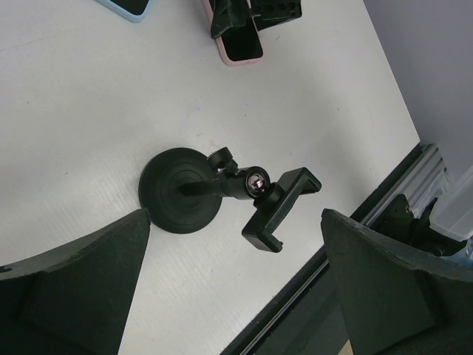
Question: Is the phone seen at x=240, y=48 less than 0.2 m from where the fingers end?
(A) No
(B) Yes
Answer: (A)

